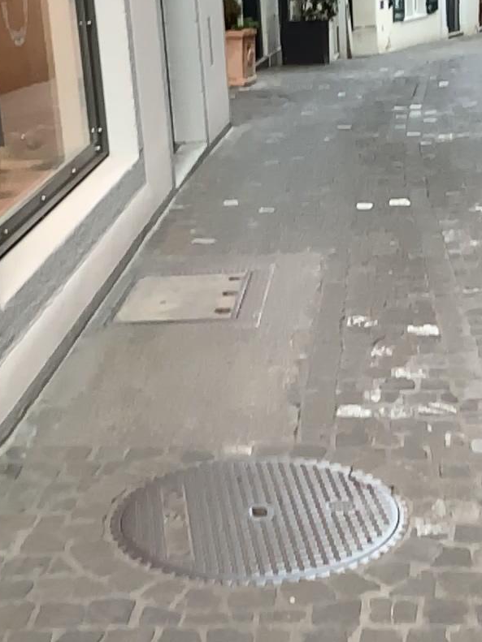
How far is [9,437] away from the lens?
3731mm

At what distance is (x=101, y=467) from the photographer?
3.53 metres

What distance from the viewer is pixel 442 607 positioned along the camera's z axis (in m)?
2.74

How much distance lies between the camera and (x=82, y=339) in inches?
181

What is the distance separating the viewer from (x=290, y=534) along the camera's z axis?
3.10 meters

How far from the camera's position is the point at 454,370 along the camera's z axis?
4.11 meters
